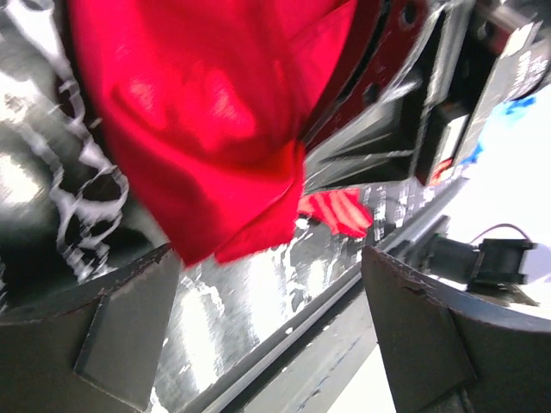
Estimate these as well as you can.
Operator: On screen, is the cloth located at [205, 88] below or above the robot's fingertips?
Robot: above
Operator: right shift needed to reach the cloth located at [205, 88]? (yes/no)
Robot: no
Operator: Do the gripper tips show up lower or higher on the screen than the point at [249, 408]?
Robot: higher
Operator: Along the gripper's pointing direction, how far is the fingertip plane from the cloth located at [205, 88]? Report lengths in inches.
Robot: 1.9 in
